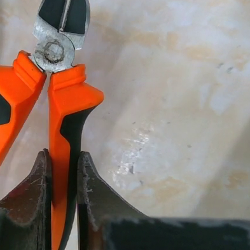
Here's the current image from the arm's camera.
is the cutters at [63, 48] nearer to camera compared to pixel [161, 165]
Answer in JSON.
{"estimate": true}
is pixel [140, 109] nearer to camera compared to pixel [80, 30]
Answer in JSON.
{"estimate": false}
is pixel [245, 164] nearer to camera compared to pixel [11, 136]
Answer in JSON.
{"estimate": false}
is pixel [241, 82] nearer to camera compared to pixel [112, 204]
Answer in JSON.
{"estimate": false}
